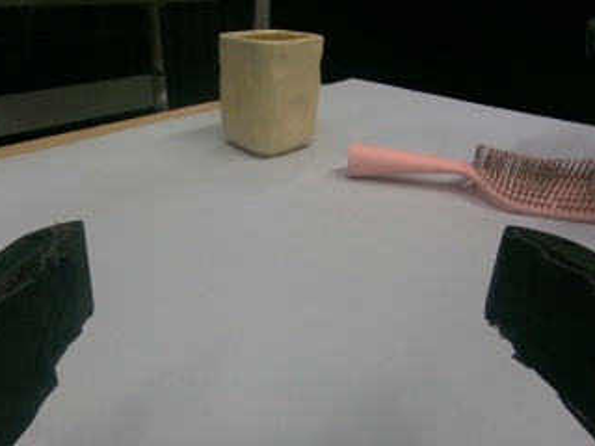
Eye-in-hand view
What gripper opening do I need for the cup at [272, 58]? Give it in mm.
100 mm
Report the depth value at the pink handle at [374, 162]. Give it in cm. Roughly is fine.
36 cm
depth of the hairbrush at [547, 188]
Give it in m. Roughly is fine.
0.33 m
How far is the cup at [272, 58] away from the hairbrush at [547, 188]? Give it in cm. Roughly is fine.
26 cm
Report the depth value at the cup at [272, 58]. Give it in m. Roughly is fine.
0.36 m
